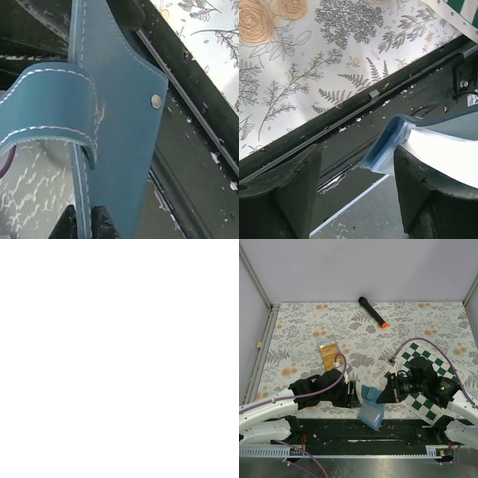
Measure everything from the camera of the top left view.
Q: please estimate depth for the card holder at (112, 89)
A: 15.9 cm
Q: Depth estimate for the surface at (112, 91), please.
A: 15.9 cm
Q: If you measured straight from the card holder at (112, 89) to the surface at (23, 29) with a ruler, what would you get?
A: 5.5 cm
